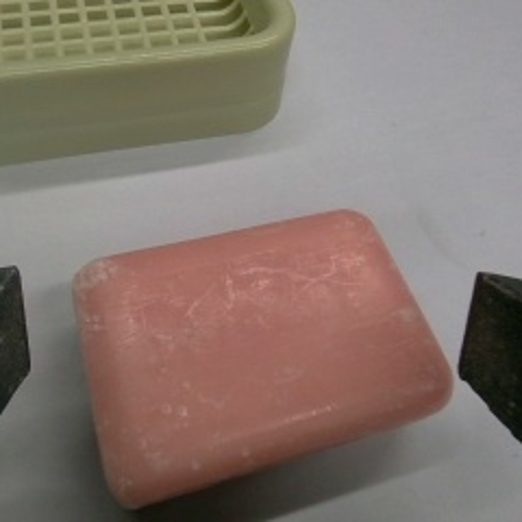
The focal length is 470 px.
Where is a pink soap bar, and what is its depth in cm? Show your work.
Position in the image: (264, 357)
Endpoints: (91, 391), (409, 293)
Span in the image = √((409 − 91)² + (391 − 293)²) = 333 px
Real span ≈ 7.1 cm
Distance = focal length × real span ÷ span in the image = 470 × 7.1 ÷ 333 = 10.0 cm
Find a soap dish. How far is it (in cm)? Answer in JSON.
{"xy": [40, 79], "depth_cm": 13.1}
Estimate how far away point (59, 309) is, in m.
0.13
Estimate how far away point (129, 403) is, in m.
0.09
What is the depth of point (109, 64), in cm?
13.3
